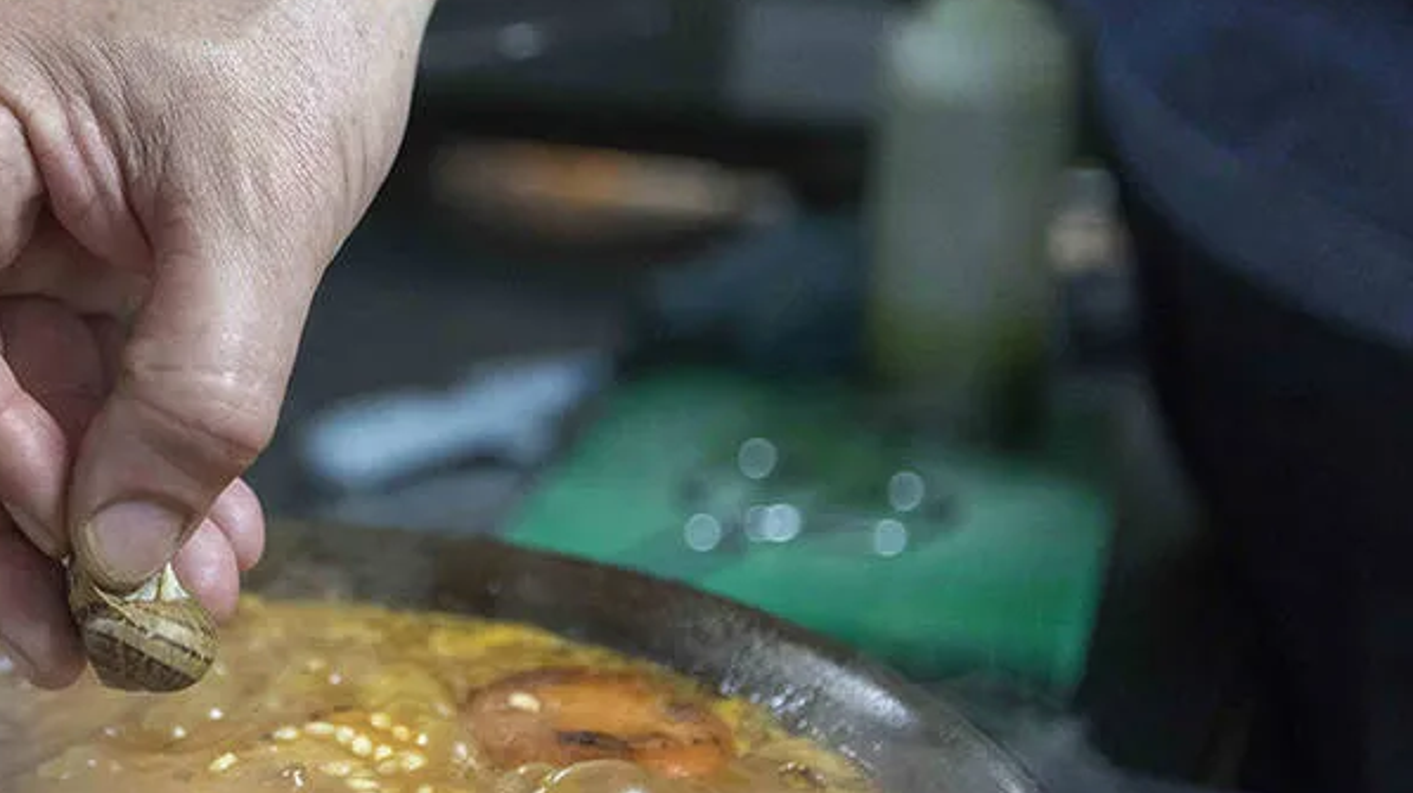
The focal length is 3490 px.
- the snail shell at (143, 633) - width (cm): 3
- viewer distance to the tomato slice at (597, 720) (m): 0.81
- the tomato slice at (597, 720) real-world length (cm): 6
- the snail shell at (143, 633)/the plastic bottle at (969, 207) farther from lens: plastic bottle
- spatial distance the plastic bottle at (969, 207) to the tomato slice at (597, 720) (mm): 529
